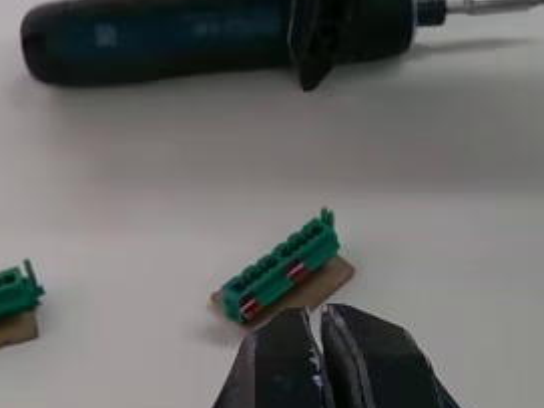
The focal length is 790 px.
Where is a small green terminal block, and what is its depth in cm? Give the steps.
Position in the image: (304, 254)
Endpoints: (225, 313), (334, 231)
Size in the image = sqrt((334 - 225)^2 + (313 - 231)^2) = 136 px
Physical size ≈ 4.6 cm
Distance from the camera = focal length * physical size / size in the image = 790 * 4.6 / 136 = 26.7 cm
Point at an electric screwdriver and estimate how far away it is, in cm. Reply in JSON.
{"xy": [125, 37], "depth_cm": 34.0}
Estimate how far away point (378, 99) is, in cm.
33.9
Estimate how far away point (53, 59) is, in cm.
34.9
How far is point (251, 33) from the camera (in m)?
0.336
